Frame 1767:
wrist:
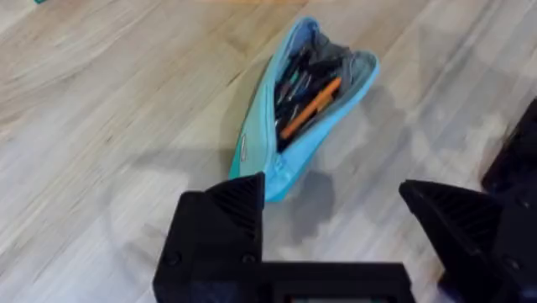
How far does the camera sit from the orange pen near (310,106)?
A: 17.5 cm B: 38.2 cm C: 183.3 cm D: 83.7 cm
B
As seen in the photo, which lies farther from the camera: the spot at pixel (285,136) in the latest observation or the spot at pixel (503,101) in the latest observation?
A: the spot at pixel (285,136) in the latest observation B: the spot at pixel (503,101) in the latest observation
B
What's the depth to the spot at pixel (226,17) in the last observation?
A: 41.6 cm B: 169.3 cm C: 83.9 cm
A
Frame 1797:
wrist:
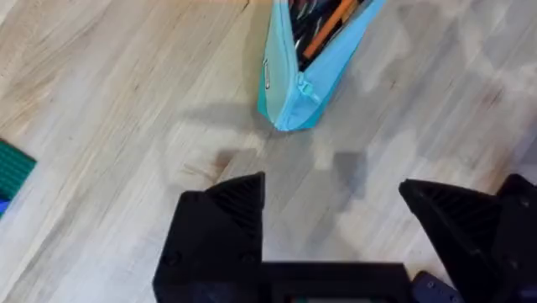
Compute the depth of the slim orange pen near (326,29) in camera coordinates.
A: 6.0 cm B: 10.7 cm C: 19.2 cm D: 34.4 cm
D
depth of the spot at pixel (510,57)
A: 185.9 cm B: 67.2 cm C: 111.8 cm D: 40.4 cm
D
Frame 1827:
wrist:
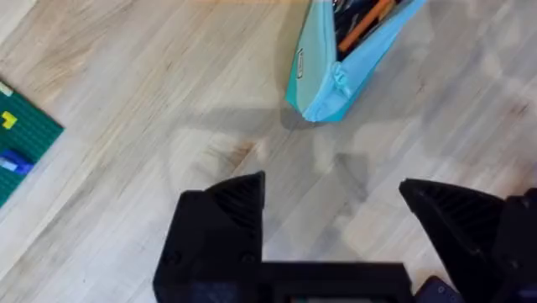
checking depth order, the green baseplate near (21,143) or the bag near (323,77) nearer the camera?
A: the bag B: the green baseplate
A
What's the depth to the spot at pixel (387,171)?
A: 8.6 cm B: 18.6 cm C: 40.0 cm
C
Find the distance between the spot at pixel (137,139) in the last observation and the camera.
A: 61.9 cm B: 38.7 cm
B
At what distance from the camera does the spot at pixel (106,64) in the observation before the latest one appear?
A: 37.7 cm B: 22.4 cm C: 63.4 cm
A
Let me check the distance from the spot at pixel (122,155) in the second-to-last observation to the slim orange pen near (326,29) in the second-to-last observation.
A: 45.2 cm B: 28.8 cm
B
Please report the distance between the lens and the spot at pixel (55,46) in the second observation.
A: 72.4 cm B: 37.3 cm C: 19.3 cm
B
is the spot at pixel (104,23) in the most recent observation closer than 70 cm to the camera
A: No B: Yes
B
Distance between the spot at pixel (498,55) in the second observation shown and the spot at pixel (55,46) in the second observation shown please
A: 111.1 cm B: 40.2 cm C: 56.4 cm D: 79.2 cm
C
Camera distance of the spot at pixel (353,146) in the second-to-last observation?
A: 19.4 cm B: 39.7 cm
B
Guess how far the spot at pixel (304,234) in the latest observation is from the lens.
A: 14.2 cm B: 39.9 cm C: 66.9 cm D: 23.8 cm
B
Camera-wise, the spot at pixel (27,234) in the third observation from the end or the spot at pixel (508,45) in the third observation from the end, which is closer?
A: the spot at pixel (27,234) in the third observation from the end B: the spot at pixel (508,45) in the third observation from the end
A
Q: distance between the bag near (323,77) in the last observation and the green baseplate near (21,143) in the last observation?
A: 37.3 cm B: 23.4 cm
A
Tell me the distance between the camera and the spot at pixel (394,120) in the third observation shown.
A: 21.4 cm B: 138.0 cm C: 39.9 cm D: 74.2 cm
C
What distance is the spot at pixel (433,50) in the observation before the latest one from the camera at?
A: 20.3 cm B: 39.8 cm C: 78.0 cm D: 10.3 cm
B
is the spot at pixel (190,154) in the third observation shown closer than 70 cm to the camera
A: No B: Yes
B
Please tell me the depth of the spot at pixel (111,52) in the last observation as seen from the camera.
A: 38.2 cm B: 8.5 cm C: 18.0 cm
A
